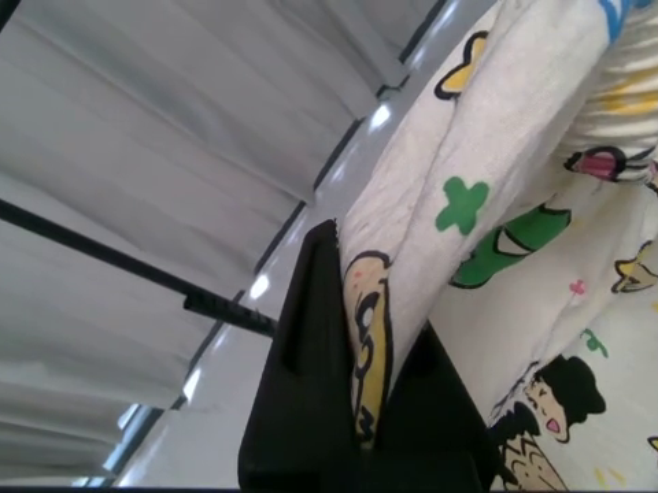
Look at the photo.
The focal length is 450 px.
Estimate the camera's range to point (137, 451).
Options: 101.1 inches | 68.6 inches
68.6 inches
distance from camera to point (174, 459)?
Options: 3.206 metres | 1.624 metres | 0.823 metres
1.624 metres
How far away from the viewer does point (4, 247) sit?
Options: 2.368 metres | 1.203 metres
1.203 metres
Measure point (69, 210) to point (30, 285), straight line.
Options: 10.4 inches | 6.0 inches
10.4 inches
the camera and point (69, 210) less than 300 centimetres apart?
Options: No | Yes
Yes
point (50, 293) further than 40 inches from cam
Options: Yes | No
Yes
